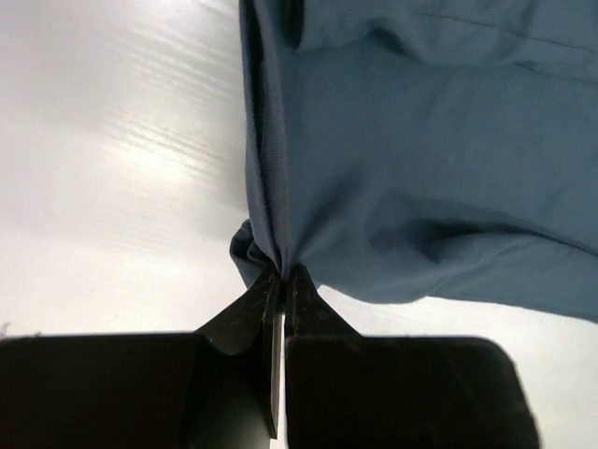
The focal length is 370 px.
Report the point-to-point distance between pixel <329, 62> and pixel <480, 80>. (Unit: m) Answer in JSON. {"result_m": 0.08}
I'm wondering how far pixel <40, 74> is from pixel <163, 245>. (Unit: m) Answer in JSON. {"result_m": 0.10}
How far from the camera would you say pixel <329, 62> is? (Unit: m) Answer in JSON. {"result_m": 0.17}
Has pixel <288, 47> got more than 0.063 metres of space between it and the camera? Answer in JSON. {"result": true}
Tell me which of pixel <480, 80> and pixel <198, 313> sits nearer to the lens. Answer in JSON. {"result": "pixel <480, 80>"}
